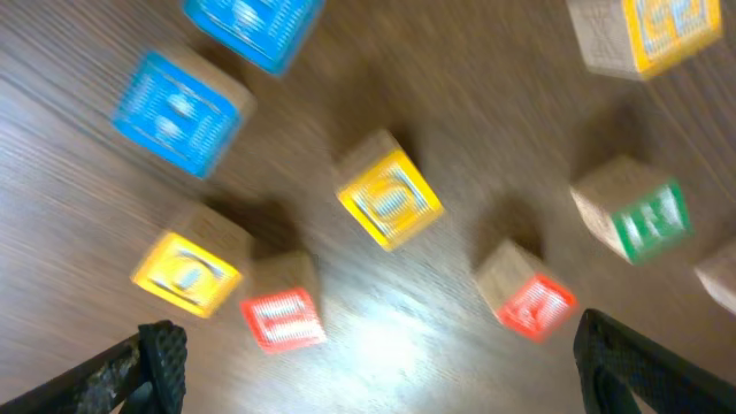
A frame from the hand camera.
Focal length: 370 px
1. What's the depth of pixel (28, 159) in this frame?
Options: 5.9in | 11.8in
5.9in
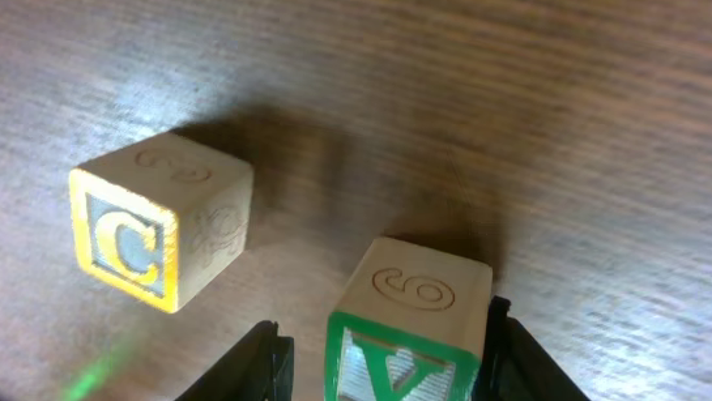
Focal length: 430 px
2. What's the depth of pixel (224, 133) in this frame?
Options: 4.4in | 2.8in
4.4in
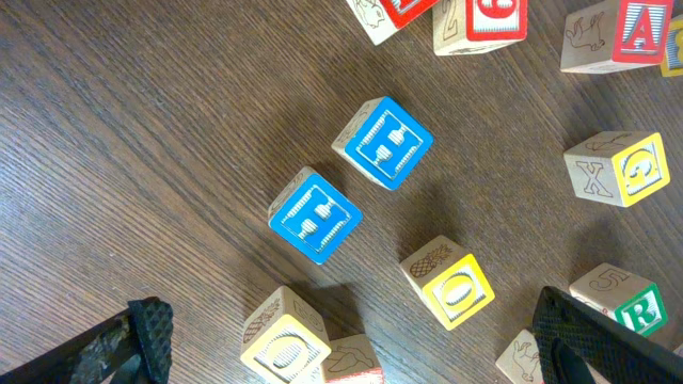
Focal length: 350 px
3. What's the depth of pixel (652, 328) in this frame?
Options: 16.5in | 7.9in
7.9in
